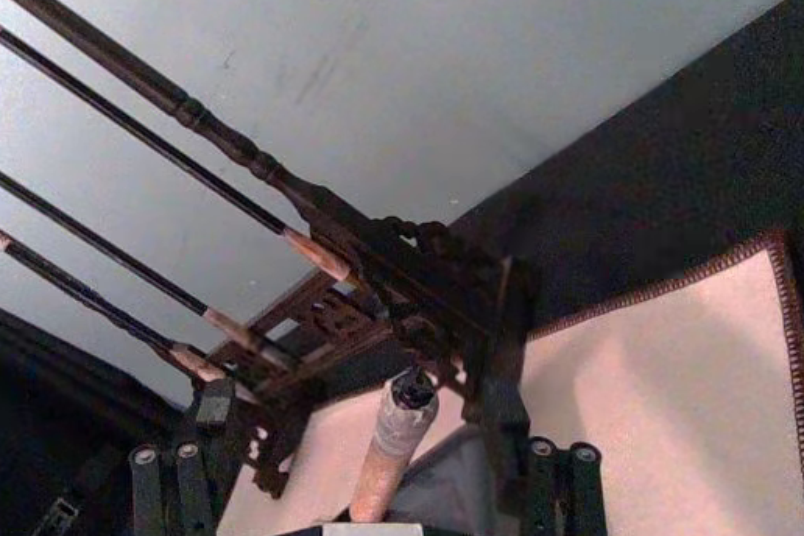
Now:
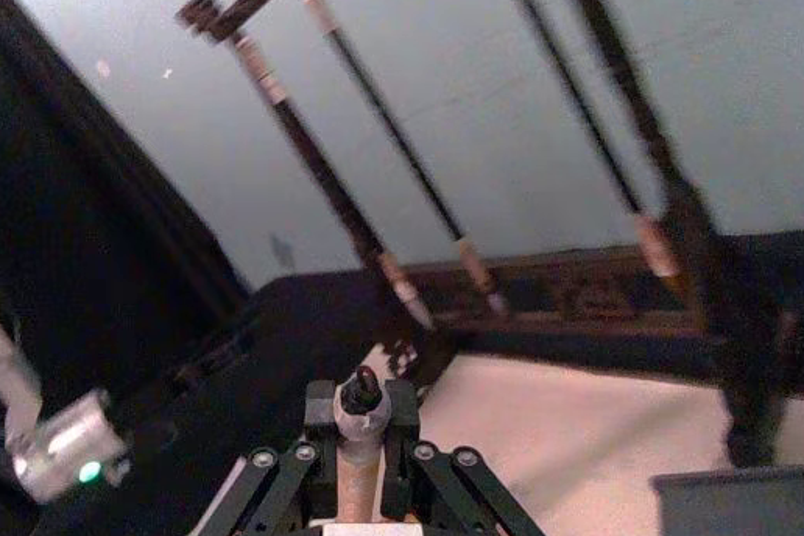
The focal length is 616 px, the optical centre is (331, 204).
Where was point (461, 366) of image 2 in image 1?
[315, 425]
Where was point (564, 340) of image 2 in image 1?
[382, 359]
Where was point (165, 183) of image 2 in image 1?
[60, 344]
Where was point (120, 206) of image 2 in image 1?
[23, 386]
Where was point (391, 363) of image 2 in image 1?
[244, 451]
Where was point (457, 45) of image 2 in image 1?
hidden
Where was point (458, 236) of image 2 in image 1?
[203, 309]
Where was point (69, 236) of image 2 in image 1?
out of view
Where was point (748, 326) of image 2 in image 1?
[445, 293]
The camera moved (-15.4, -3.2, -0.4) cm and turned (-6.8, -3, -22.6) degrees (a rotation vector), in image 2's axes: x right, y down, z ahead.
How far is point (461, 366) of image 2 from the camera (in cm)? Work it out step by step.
Match in image 1: (315, 425)
Lens distortion: small
Corrected for the turn = (315, 425) rotated by (6.8, 3, 22.6) degrees = (280, 331)
Disparity in x = 280 - 461 = -181 px
Pixels from centre = 280 - 331 = -51 px
Depth = (focal length * move right - pixels from centre * move ahead) / disparity = (616 * (-15.4) - (-51) * (-0.4)) / (-181) = (-9486.4 - 20.4) / (-181) = -9506.8 / (-181) = 52.5 cm
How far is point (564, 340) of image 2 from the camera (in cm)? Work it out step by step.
Match in image 1: (382, 359)
Lens distortion: small
Corrected for the turn = (382, 359) rotated by (6.8, 3, 22.6) degrees = (364, 299)
Disparity in x = 364 - 564 = -200 px
Pixels from centre = 364 - 331 = 33 px
Depth = (focal length * move right - pixels from centre * move ahead) / disparity = (616 * (-15.4) - 33 * (-0.4)) / (-200) = (-9486.4 - (-13.2)) / (-200) = -9473.2 / (-200) = 47.4 cm
